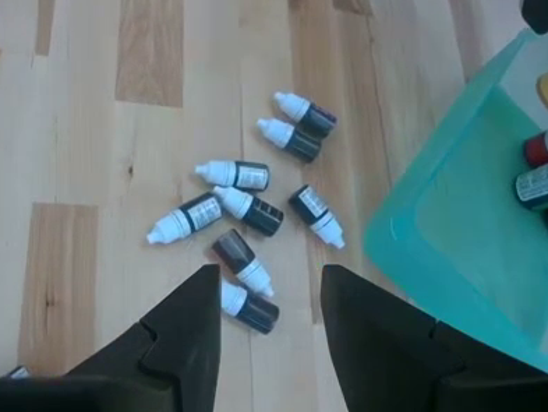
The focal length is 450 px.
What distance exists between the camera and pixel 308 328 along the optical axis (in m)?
0.300

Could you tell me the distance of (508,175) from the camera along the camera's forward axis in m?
0.416

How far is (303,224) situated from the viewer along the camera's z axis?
321 mm

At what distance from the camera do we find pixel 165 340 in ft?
0.222

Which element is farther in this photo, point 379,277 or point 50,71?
point 379,277

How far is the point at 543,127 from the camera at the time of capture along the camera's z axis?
451 mm

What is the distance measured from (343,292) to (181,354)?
3.8 centimetres

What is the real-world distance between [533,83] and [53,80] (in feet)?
1.331

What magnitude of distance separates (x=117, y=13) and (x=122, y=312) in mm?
208

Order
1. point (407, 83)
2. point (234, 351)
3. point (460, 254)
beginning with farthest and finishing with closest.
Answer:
point (407, 83) > point (460, 254) > point (234, 351)

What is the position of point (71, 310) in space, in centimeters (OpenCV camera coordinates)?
(-11.4, 5.9, 24.5)

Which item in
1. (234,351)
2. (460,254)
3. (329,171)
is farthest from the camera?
(460,254)

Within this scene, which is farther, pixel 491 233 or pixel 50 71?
pixel 491 233

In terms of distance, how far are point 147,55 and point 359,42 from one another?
185mm

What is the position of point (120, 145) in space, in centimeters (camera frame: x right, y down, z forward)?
(-9.9, -3.9, 28.4)

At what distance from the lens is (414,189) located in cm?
30.0

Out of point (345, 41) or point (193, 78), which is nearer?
point (193, 78)

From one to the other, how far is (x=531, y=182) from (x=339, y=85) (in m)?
0.180

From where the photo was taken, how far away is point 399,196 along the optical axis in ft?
1.064

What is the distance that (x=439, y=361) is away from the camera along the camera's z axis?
0.064m

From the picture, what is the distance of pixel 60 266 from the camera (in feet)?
0.819

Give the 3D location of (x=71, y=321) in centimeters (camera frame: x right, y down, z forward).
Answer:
(-11.4, 6.5, 24.4)

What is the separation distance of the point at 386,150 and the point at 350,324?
0.301 metres
